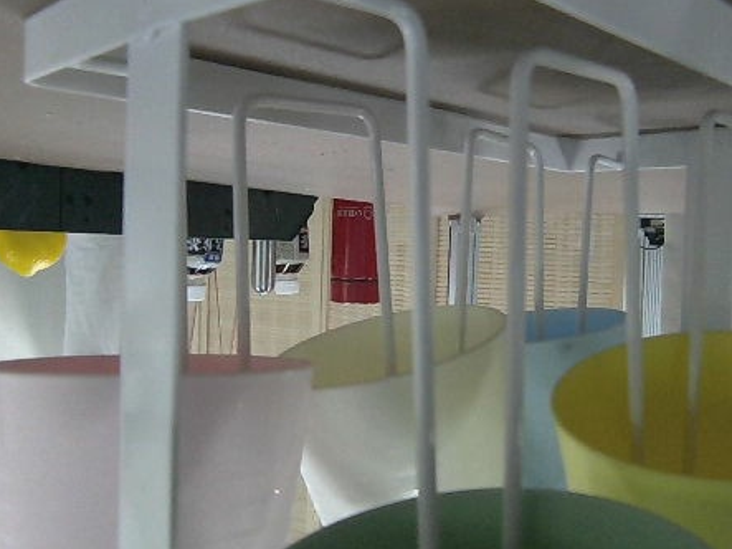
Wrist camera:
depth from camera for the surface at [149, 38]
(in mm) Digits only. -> 134
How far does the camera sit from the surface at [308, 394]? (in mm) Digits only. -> 190
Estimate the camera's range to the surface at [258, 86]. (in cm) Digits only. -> 22.2
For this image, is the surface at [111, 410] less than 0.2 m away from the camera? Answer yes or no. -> yes
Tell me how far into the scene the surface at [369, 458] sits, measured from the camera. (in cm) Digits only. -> 22.5
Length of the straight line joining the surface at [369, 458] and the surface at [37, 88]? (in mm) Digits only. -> 164
